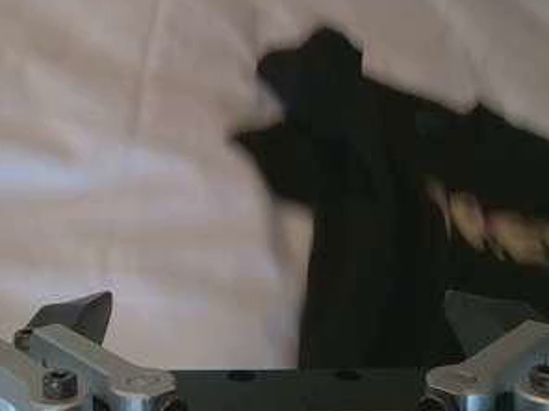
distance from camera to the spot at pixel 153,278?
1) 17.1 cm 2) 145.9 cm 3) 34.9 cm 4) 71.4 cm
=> 3)
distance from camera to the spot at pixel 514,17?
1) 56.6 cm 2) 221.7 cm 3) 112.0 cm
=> 3)
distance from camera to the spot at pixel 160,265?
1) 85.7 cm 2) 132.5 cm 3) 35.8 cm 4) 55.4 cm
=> 3)
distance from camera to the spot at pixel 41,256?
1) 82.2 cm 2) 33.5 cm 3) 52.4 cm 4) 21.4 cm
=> 2)
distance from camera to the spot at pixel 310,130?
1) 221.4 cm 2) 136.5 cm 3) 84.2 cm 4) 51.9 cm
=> 4)
